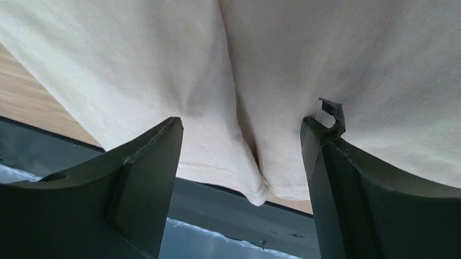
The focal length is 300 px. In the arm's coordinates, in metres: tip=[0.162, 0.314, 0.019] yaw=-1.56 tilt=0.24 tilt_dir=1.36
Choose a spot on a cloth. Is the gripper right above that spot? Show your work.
Cloth: pixel (355, 5)
Going straight down, the gripper lands at: (243, 112)
Gap right in the image ~ 0.038 m
Gap up in the image ~ 0.068 m
Image right, in the arm's axes = (cos(yaw), sin(yaw)) = (cos(-1.56), sin(-1.56)) = (0.011, -1.000)
Image up, in the arm's axes = (-sin(yaw), cos(yaw)) = (1.000, 0.011)
Move = gap right * image right + gap up * image up = 0.038 * (0.011, -1.000) + 0.068 * (1.000, 0.011) = (0.068, -0.037) m
Target = tip + move = (0.162, 0.314) + (0.068, -0.037) = (0.230, 0.277) m
Length of the move = sqrt(0.068**2 + (-0.037)**2) = 0.077 m
Lined up (within 0.02 m)? 0.077 >= 0.02, so no
